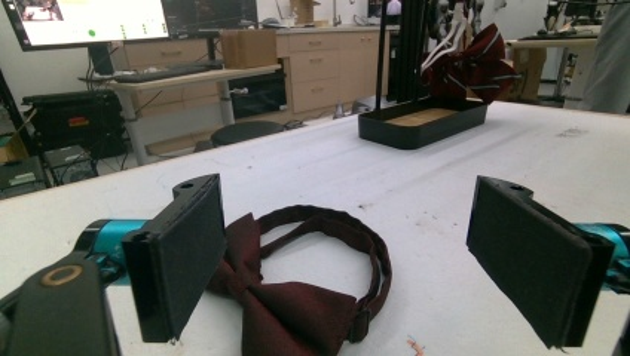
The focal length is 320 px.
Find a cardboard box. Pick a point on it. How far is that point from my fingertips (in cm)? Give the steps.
Where the fingertips would meet: pixel (342, 199), depth ≈ 11.4 cm
Cardboard box: pixel (248, 45), depth ≈ 158.0 cm
Forward = object depth - fingertip depth = 158.0 - 11.4 = 146.6 cm
Right of the fingertips ≈ -33.6 cm
Down from the fingertips ≈ -66.1 cm
Total distance = √(forward² + right² + down²) = √(146.6² + (-33.6)² + (-66.1)²) = 164.3 cm
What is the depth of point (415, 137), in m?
0.39
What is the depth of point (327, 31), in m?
2.91
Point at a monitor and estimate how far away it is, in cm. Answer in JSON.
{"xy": [55, 24], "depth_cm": 126.2}
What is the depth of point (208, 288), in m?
0.19
